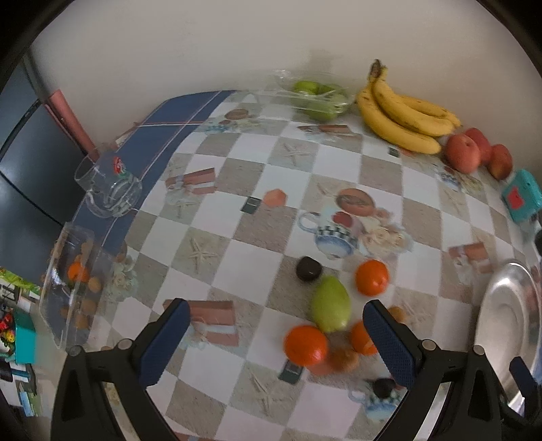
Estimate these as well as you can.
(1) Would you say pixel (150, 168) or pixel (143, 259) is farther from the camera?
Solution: Pixel (150, 168).
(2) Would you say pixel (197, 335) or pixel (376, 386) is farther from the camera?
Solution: Pixel (197, 335).
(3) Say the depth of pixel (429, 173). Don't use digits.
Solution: Twenty-six centimetres.
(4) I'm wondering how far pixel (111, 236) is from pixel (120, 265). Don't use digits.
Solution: Seven centimetres.
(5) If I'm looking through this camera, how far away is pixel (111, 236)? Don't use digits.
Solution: Twenty-nine centimetres.
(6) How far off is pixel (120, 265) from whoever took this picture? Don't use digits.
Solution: Twenty-six centimetres.
